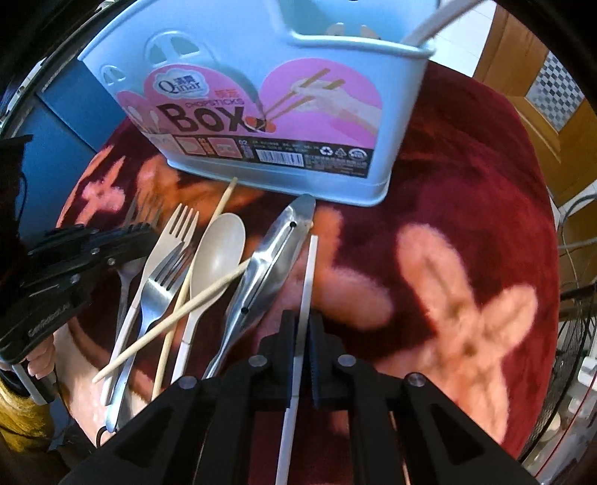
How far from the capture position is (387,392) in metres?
0.064

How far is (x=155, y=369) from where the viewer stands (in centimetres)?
11.7

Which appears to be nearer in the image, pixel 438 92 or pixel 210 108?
pixel 210 108

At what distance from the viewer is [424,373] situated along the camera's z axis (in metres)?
0.104

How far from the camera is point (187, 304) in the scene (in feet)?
0.387

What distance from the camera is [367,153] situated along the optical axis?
0.097 meters

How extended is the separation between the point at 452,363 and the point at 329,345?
0.084 m

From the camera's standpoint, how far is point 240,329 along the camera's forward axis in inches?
4.55

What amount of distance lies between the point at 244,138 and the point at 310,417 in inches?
6.01

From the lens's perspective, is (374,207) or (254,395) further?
(374,207)

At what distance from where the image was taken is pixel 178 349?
12.0cm

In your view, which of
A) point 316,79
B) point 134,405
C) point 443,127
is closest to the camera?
point 316,79

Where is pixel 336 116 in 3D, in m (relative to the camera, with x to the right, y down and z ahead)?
(0.015, -0.058, 0.078)

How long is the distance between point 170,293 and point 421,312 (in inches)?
5.97

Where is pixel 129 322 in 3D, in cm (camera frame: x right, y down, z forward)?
(-11.9, 4.4, 12.3)

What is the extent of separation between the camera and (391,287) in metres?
0.122

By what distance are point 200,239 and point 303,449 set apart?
5.72 inches
